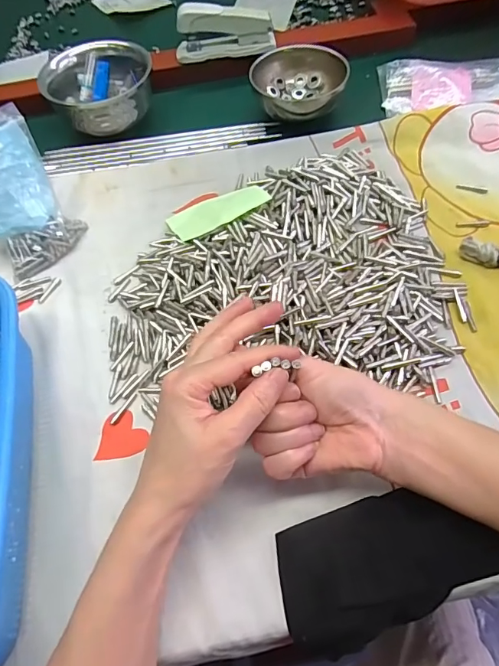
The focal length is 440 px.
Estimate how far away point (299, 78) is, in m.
0.480
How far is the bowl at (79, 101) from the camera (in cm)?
52.0
